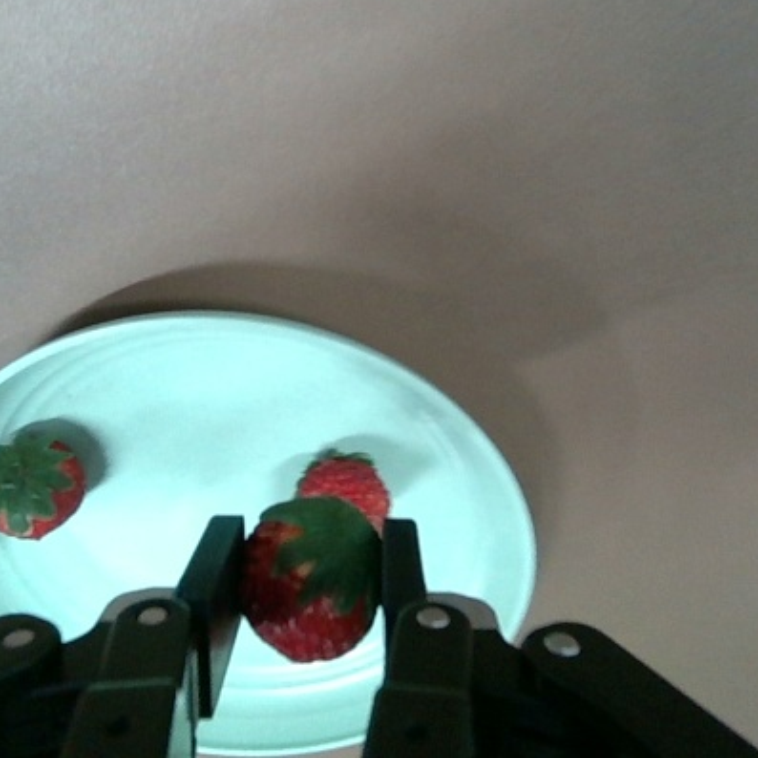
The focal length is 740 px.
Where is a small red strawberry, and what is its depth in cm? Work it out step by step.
Position in the image: (31, 482)
Endpoints: (0, 447), (57, 526)
Size in pixels = √((57 − 0)² + (526 − 447)²) = 97 px
True size ≈ 3.0 cm
Depth = focal length × true size / size in pixels = 740 × 3.0 / 97 = 22.9 cm
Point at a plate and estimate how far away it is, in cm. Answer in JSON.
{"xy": [209, 409], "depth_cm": 23.7}
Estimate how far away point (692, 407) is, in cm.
24.0
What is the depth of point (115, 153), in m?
0.202
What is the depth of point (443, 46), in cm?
18.8
